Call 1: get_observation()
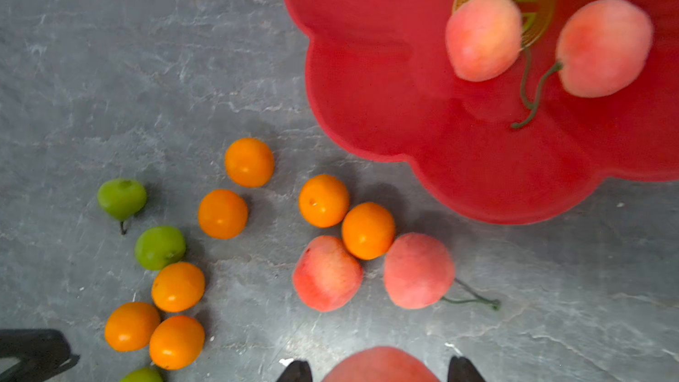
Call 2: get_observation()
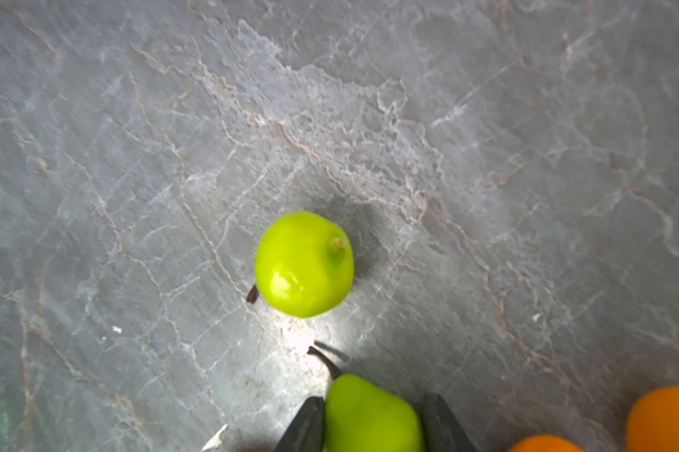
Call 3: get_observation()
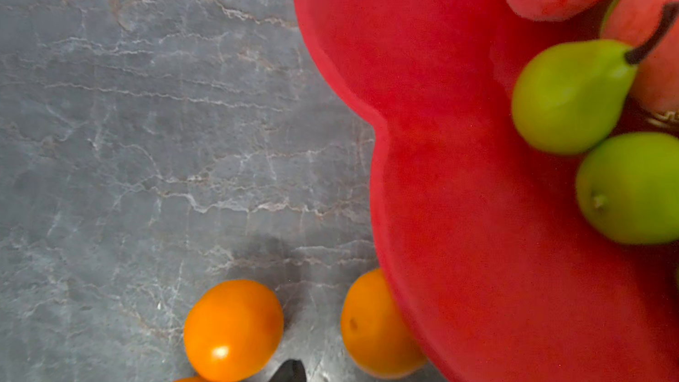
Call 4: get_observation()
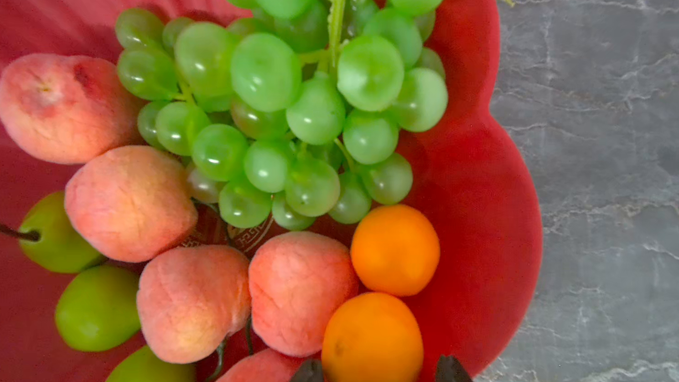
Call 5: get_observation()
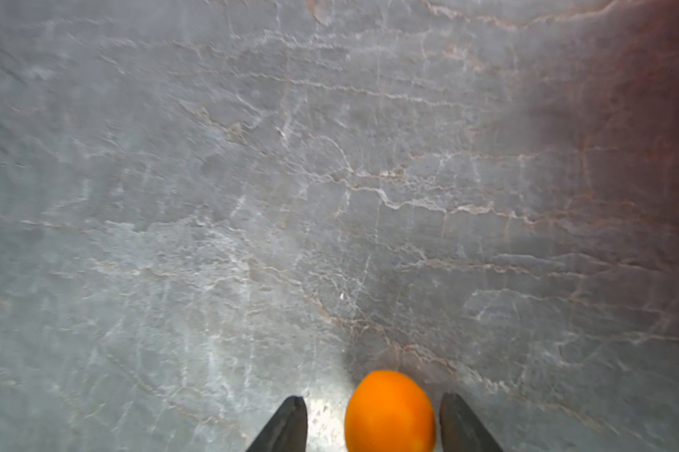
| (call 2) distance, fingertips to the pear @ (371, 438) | 20 mm |
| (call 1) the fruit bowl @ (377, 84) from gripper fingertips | 154 mm |
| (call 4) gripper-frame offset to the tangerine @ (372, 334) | 2 mm left, 15 mm up, 2 mm forward |
